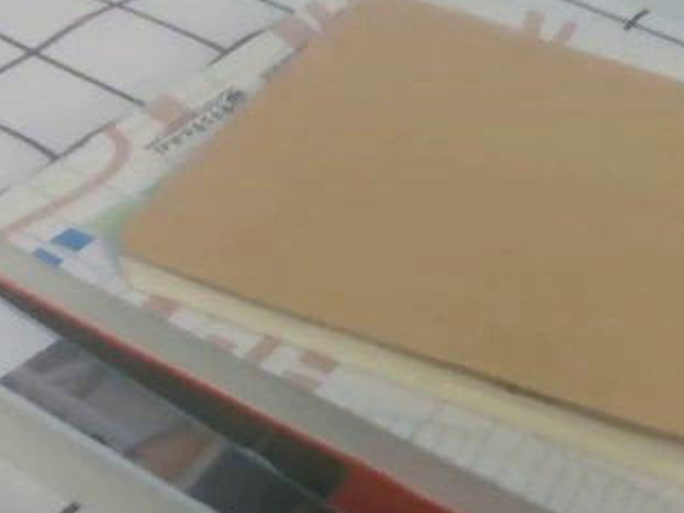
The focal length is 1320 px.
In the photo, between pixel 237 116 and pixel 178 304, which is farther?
pixel 237 116

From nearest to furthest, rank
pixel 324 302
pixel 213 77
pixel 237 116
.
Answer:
pixel 324 302 → pixel 237 116 → pixel 213 77

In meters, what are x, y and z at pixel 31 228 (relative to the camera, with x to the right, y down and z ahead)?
(-0.064, -0.005, 0.287)

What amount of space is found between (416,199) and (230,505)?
0.082 metres

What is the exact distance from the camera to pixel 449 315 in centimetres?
26.1

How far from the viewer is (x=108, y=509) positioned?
0.926 ft

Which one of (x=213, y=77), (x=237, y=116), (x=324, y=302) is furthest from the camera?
(x=213, y=77)

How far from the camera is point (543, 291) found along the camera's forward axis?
269 millimetres

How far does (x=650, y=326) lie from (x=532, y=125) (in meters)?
0.077

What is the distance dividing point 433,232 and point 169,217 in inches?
2.18

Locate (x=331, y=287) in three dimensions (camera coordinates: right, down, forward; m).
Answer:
(-0.002, 0.006, 0.267)

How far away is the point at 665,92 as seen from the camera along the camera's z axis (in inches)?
13.42

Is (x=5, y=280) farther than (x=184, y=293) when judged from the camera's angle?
Yes

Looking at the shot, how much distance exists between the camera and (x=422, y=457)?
0.245 meters

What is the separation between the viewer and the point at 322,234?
0.920 ft

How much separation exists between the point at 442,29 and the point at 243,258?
4.49 inches

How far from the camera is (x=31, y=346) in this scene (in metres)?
0.283

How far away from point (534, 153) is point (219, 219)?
7.8cm

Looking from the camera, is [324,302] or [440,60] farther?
[440,60]

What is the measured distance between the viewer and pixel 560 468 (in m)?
0.241

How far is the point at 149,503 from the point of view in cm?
26.5

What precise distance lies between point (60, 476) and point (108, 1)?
229 millimetres

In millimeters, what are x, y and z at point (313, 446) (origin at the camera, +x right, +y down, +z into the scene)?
(-6, 38, 260)
